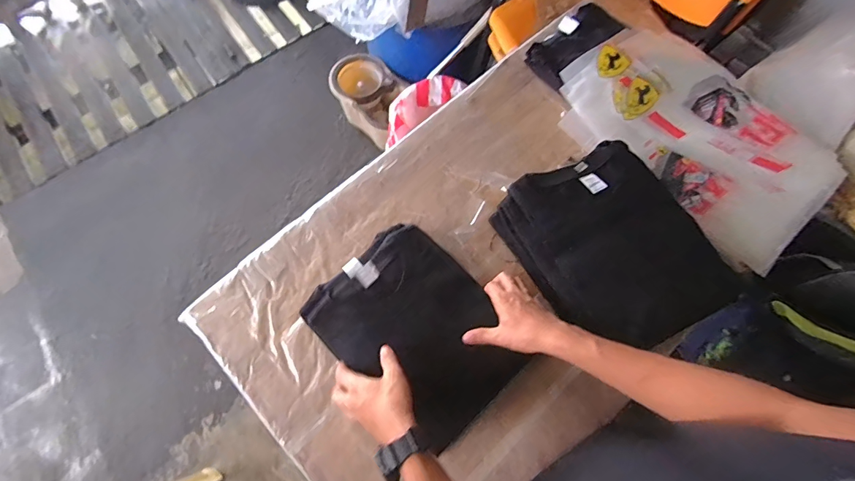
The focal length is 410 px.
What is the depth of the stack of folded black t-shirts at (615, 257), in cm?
61.4
